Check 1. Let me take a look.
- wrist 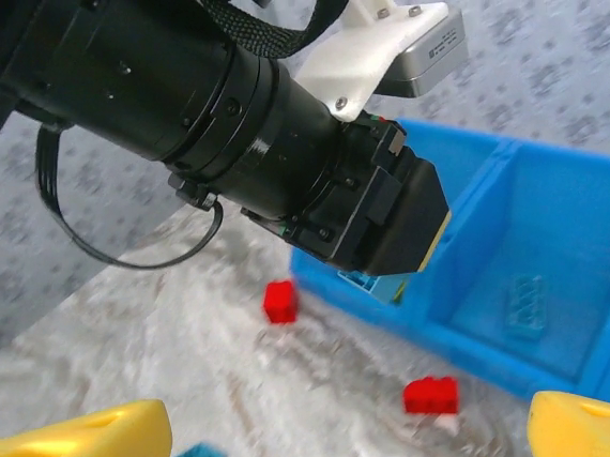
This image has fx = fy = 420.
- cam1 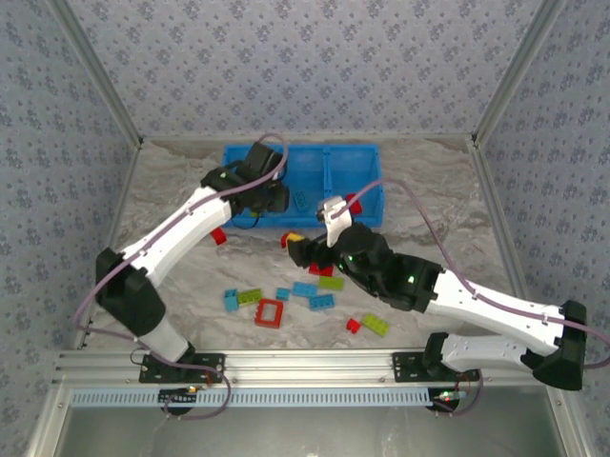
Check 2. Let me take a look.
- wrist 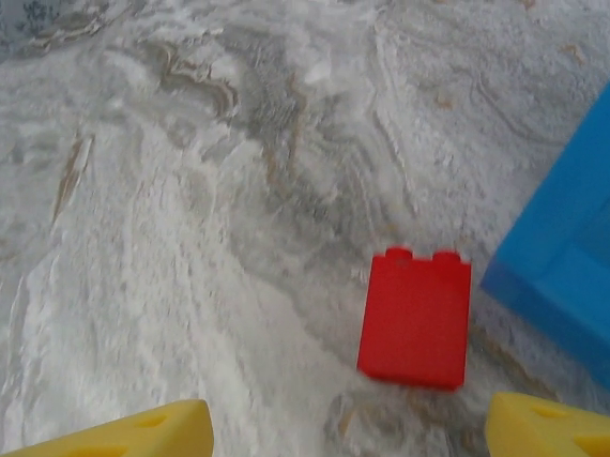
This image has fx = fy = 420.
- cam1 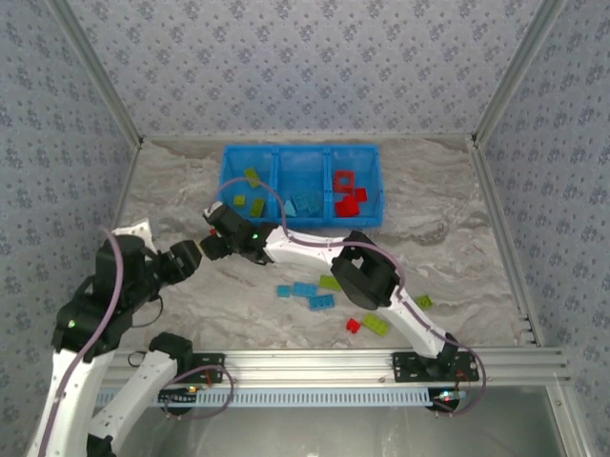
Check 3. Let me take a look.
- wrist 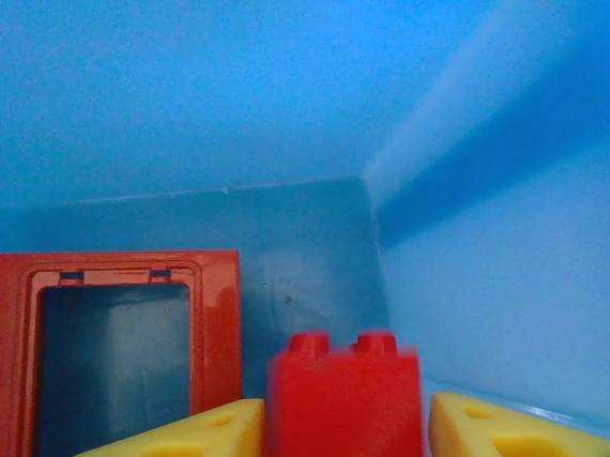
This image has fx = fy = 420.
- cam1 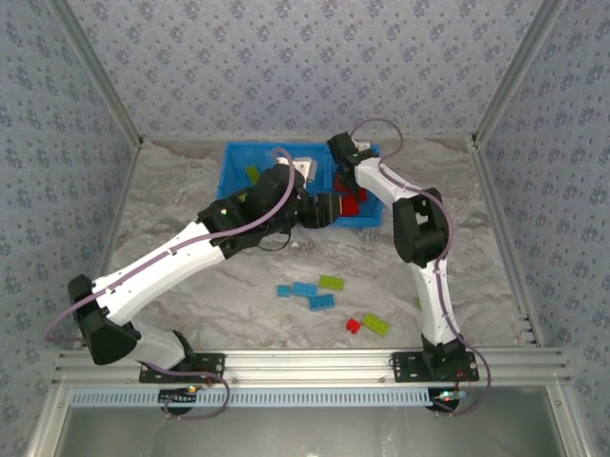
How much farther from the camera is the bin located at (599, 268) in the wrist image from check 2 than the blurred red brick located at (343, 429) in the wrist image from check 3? 2.1 centimetres.
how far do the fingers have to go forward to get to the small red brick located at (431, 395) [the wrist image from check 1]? About 20.3 centimetres.
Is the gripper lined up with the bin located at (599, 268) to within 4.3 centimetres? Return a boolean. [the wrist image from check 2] False
